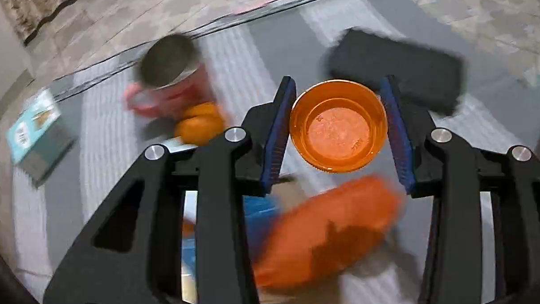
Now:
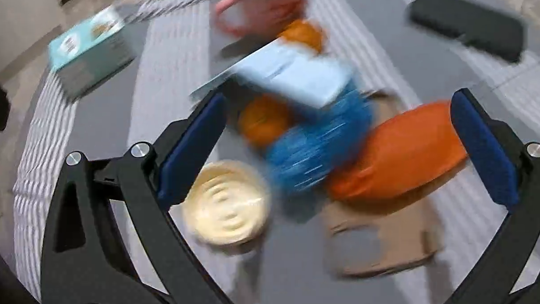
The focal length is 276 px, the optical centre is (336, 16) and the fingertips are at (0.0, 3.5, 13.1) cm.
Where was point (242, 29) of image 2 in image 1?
[152, 111]
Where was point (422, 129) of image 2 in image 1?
[327, 219]
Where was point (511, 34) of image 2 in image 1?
[446, 76]
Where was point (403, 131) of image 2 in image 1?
[306, 223]
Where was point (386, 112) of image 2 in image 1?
[293, 197]
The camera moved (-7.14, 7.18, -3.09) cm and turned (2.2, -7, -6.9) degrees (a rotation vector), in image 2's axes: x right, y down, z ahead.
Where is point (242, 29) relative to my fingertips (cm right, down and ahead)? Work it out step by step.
Same point in image 1: (152, 111)
Lens distortion: too large to triangulate
Depth ≈ 28.5 cm
Right of the camera ≈ -10.1 cm
Down from the camera ≈ 1.4 cm
Offset = (right, down, depth) - fingertips = (-10.1, 1.4, 28.5) - (0.0, 3.5, 13.1) = (-10.1, -2.1, 15.4) cm
Would the fingertips close on that exact spot? no
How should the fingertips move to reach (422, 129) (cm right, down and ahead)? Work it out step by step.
Same point in image 1: (327, 219)
Lens distortion: too large to triangulate
Depth ≈ 18.5 cm
Right of the camera ≈ 6.3 cm
Down from the camera ≈ 8.4 cm
Offset = (right, down, depth) - fingertips = (6.3, 8.4, 18.5) - (0.0, 3.5, 13.1) = (6.3, 4.9, 5.4) cm
Would the fingertips close on that exact spot? no
